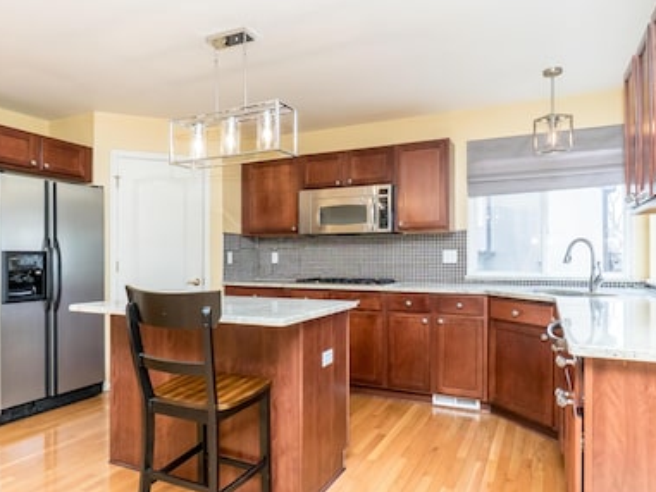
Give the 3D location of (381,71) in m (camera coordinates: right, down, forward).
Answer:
(0.34, -1.15, 3.36)

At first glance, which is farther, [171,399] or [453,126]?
[453,126]

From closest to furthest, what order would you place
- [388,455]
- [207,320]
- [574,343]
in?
[574,343]
[207,320]
[388,455]

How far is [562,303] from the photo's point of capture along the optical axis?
2527 mm

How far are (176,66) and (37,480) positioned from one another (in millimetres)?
2483

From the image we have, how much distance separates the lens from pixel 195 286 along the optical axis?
4523 mm

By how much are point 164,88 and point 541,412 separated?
10.8 ft

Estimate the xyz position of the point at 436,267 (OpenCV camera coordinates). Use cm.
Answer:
(92, 19, 439)

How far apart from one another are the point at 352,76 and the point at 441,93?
794 millimetres

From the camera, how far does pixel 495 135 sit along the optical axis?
416cm

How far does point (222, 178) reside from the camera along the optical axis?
4794mm

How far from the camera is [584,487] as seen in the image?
1468 millimetres

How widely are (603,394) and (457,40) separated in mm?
2157

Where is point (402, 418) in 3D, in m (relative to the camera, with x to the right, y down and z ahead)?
(0.49, 1.18, 3.40)

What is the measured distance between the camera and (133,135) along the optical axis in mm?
4182

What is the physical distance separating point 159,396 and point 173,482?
33 centimetres

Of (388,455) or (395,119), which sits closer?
(388,455)

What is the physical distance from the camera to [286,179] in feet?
15.2

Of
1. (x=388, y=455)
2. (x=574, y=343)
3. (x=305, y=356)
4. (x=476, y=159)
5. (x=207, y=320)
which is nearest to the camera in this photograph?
(x=574, y=343)

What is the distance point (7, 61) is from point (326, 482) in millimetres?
3053

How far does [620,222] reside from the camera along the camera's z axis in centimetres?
384

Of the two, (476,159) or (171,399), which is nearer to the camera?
(171,399)

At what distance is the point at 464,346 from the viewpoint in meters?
3.65
